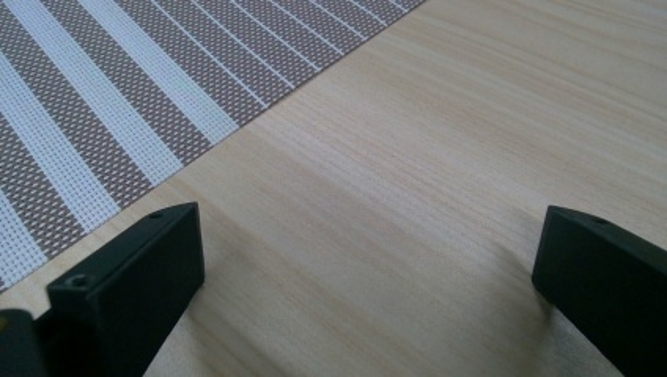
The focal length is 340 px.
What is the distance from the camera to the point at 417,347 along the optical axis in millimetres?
91

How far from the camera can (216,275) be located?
99 mm

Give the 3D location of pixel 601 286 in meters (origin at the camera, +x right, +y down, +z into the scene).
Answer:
(0.052, 0.019, 0.066)

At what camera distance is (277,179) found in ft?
0.37

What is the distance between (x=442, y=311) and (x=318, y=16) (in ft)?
0.42

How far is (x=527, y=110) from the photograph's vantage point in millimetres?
128

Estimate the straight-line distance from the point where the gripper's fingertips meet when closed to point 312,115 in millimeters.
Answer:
40

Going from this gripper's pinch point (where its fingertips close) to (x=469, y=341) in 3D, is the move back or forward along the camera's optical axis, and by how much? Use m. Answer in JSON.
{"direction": "back", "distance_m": 0.021}

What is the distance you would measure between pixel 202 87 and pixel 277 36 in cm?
3.9

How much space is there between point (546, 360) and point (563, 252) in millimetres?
35

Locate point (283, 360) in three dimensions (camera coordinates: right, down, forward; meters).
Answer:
(-0.013, 0.045, 0.089)

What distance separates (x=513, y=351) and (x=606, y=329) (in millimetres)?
30

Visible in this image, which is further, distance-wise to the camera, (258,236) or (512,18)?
(512,18)

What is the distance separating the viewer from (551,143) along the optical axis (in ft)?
0.40

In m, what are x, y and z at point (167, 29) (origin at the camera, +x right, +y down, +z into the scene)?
(-0.071, -0.068, 0.146)

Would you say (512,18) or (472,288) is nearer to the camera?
(472,288)

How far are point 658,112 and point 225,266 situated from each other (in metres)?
0.16

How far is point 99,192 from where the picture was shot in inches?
4.38

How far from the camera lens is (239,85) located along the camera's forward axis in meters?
0.13

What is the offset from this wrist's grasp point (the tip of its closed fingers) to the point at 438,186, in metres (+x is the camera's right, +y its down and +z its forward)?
(0.026, -0.007, 0.001)

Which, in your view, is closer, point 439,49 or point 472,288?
point 472,288

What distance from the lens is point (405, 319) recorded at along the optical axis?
0.09 m

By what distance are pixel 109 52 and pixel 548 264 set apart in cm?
17.0

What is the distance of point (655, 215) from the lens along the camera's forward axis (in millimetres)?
108

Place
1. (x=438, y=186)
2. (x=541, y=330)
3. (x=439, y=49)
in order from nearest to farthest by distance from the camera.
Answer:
(x=541, y=330) < (x=438, y=186) < (x=439, y=49)

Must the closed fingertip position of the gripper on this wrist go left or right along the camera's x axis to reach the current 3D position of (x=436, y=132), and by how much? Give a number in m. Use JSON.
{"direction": "right", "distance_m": 0.029}

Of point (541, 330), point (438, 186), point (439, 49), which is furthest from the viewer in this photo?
point (439, 49)
